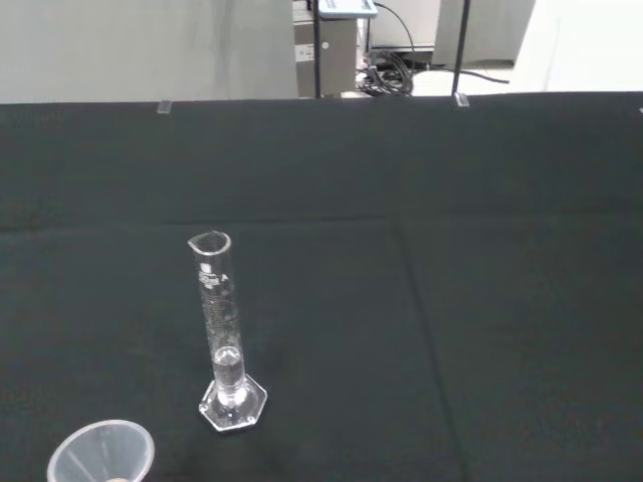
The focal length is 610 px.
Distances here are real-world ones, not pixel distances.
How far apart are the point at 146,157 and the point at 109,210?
13.1 cm

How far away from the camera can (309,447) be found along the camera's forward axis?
0.541 m

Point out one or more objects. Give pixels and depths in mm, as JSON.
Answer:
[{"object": "cylinder", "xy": [222, 332], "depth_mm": 496}]

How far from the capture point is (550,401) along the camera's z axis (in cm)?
58.0

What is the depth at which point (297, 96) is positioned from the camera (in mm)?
2042

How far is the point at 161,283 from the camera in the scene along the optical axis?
69.5 cm

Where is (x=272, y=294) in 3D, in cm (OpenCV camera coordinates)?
(-5.7, 5.9, 68.2)

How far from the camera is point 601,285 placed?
70.1 centimetres

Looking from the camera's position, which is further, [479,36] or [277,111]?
[479,36]

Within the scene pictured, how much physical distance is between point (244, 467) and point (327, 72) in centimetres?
173.3

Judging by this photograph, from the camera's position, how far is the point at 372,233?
768mm

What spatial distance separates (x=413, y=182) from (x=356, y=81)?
156.4 cm

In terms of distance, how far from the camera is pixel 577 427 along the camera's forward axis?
56.0cm

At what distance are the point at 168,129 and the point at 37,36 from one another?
37.88 inches

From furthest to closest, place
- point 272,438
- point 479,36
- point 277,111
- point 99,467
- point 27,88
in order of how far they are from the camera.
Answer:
point 479,36 > point 27,88 > point 277,111 > point 272,438 > point 99,467

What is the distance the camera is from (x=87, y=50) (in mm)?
1733

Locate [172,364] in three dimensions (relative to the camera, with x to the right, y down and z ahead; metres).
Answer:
(-0.150, 0.121, 0.608)

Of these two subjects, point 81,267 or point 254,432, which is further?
point 81,267
